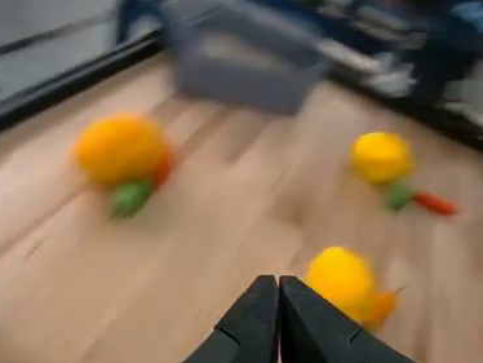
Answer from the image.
will need to grip the yellow fruit at (382, 158), how wide is it Answer: 2.6 inches
Give me the range from the camera to the yellow fruit at (382, 158). Answer: 18.5 inches
